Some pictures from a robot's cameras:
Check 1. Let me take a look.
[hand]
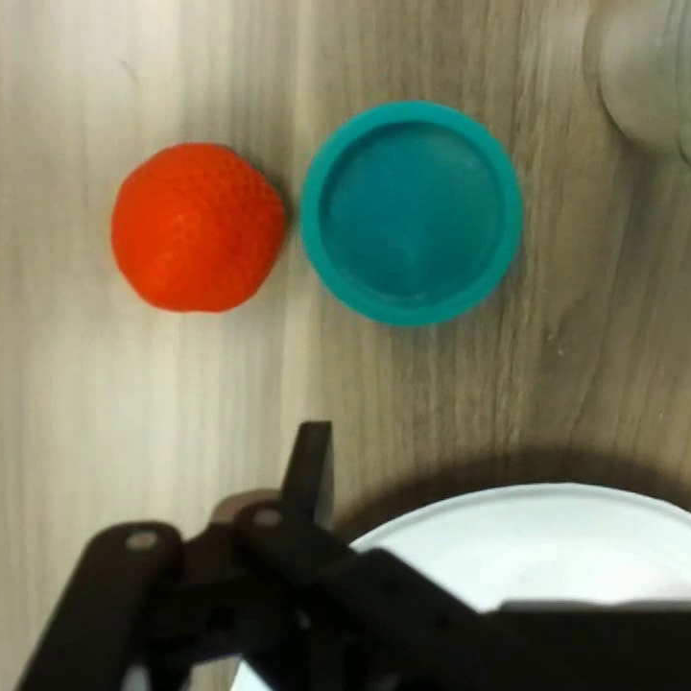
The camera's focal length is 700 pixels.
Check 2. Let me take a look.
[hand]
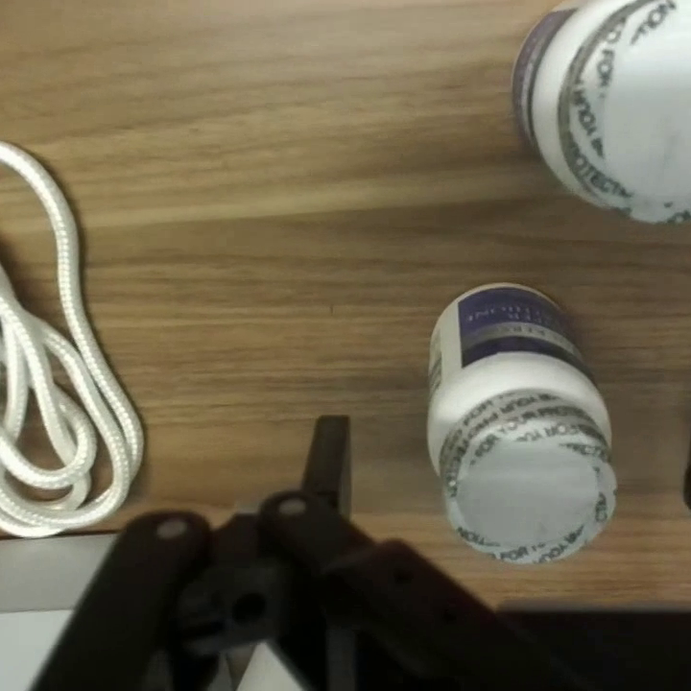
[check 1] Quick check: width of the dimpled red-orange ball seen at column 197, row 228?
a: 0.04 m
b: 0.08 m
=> a: 0.04 m
